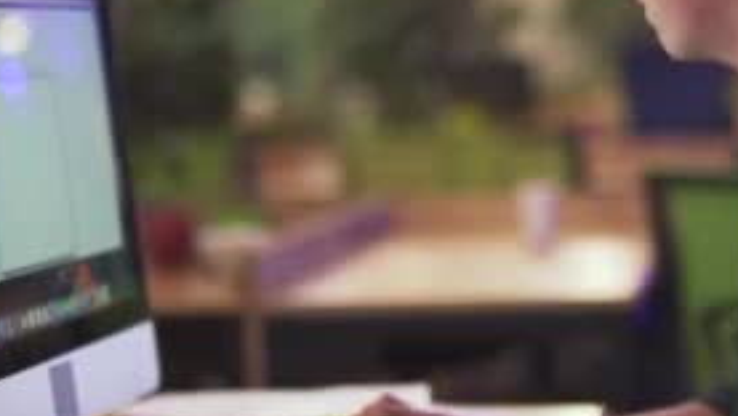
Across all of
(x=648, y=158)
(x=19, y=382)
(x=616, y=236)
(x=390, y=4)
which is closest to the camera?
(x=19, y=382)

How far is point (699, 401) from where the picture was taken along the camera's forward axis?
7.33 ft

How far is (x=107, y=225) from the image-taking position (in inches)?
87.7

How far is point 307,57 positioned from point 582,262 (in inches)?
225

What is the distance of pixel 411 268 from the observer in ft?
15.0

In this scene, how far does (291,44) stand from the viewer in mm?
10275

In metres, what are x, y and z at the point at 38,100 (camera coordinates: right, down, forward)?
(-0.33, -0.11, 2.08)

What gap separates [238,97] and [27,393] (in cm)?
459

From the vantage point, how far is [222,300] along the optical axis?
4102 mm

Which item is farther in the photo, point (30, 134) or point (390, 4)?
point (390, 4)

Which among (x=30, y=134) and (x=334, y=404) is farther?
(x=334, y=404)

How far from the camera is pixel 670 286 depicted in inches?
171

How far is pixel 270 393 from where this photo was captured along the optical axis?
8.95ft

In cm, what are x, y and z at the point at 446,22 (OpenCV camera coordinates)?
(38, -90, 1001)

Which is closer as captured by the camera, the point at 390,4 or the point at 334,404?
the point at 334,404

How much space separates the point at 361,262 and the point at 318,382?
48 cm

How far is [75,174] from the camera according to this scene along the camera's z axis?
7.06ft

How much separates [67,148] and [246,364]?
79.9 inches

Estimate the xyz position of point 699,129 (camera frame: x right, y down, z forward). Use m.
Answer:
(1.45, -0.35, 8.95)

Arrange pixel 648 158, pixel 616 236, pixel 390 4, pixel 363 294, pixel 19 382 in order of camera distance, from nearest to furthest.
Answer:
pixel 19 382
pixel 363 294
pixel 616 236
pixel 648 158
pixel 390 4

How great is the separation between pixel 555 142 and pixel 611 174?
1.31 m

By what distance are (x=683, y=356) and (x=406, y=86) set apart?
5495 millimetres

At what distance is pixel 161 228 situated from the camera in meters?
4.51
